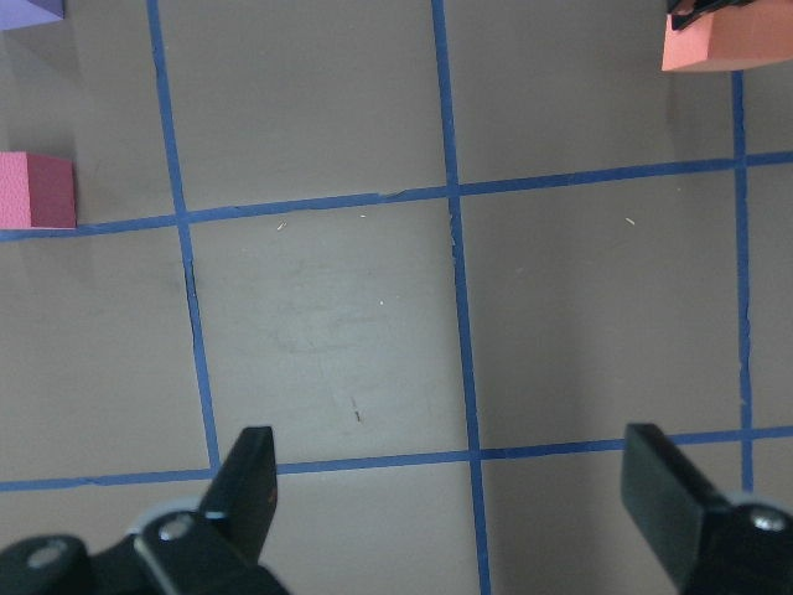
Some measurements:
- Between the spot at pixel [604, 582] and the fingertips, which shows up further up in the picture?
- The fingertips
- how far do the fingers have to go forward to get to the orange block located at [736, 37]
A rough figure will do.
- Around 27 centimeters
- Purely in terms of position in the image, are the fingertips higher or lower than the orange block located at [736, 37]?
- Lower
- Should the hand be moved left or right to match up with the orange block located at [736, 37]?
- Right
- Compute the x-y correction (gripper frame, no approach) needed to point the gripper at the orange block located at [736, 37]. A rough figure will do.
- 21 centimeters to the right and 16 centimeters up
